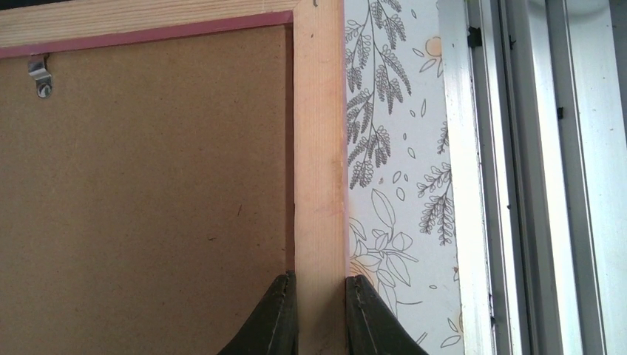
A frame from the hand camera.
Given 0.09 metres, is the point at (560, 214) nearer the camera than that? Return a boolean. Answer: False
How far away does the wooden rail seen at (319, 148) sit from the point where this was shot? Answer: 0.101 metres
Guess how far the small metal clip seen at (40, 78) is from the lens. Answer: 0.125 metres
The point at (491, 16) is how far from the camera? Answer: 0.174 metres
